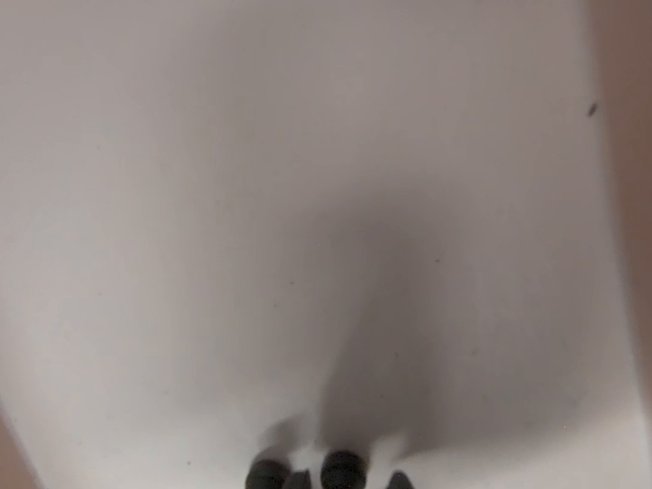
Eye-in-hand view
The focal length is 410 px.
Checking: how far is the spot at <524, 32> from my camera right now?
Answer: Roughly 83 mm.
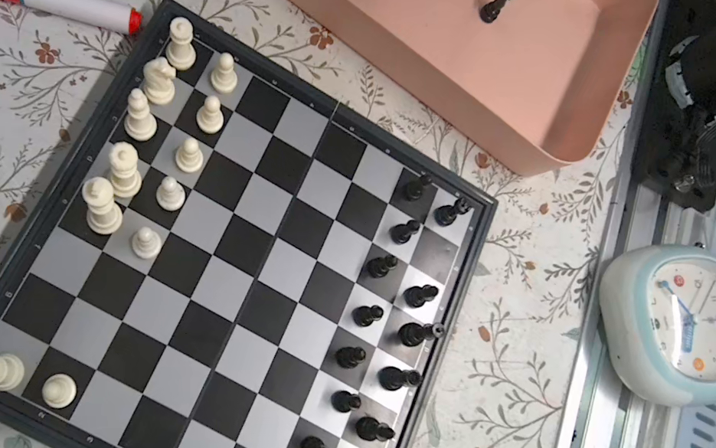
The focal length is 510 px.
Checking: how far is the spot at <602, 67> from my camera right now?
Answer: Roughly 441 mm.
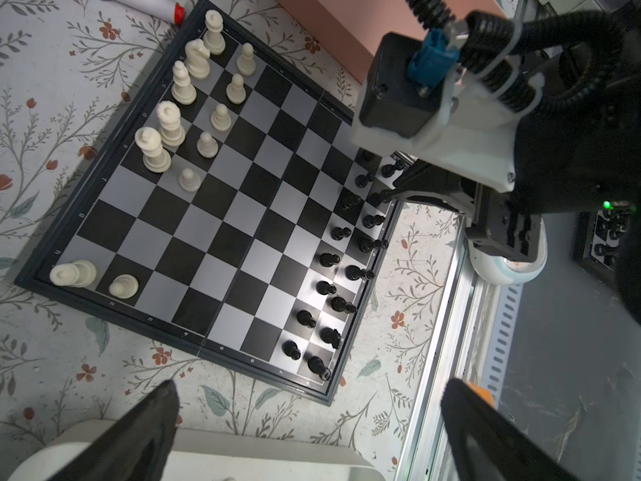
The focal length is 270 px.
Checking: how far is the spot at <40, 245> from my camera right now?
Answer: Roughly 173 mm.
